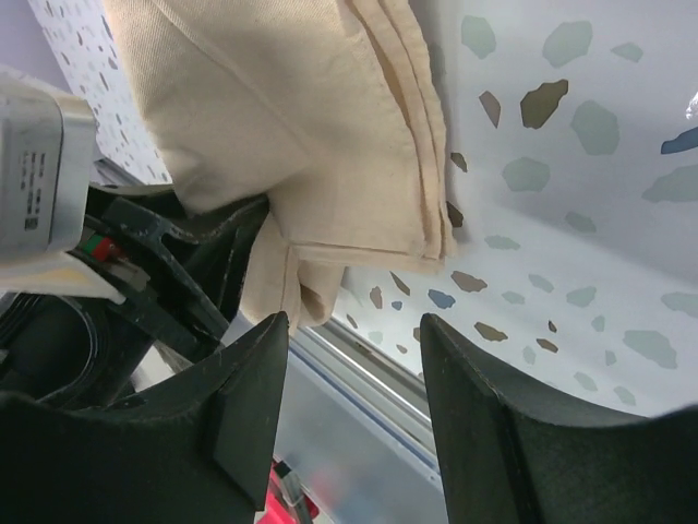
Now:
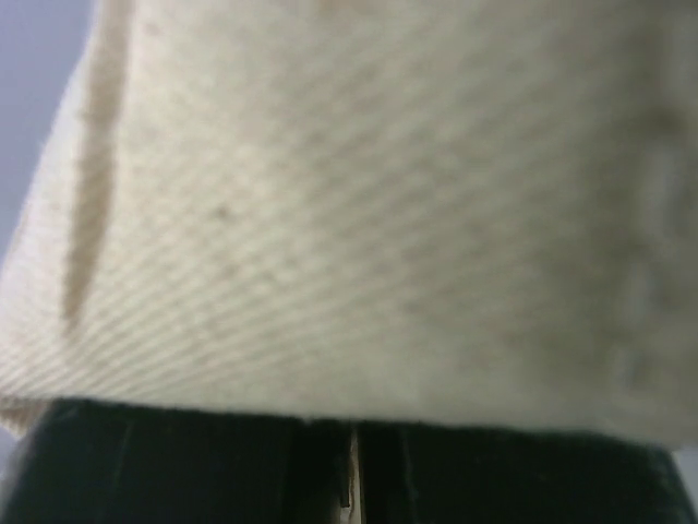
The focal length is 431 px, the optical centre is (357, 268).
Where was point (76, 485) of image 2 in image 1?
on the gripper
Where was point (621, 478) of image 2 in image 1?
on the gripper
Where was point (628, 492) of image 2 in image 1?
on the gripper
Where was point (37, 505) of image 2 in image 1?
on the gripper
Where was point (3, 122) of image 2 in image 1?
out of view
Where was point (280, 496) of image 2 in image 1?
on the gripper
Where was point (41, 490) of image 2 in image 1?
on the gripper
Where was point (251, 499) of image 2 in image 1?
on the gripper
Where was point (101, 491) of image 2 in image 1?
on the gripper
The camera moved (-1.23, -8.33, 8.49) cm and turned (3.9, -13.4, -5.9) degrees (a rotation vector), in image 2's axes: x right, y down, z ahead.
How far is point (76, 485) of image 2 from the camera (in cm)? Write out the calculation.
In image 1: it moves with the camera, so can't triangulate
Depth by eye ≈ 3.0 cm
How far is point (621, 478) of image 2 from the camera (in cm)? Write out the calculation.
In image 1: it moves with the camera, so can't triangulate
Depth by eye ≈ 3.1 cm
